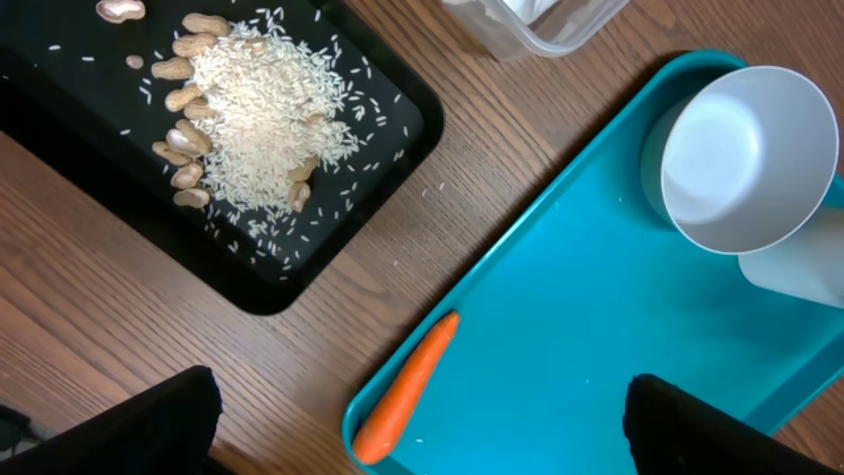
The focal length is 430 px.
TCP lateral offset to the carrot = 33 mm to the left
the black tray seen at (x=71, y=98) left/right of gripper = left
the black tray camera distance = 276 mm
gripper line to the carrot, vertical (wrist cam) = 201 mm down
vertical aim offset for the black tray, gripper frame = 32 mm up
